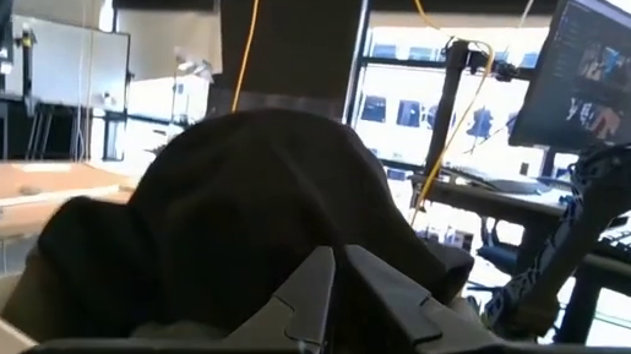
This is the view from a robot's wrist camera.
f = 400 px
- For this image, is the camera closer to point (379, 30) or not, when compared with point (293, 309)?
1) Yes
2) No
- 2) No
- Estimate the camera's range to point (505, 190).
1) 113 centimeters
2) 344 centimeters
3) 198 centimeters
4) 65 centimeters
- 1) 113 centimeters
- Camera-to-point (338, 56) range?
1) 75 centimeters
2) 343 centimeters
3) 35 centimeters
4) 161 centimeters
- 2) 343 centimeters
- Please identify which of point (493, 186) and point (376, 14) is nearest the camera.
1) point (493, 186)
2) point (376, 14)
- 1) point (493, 186)
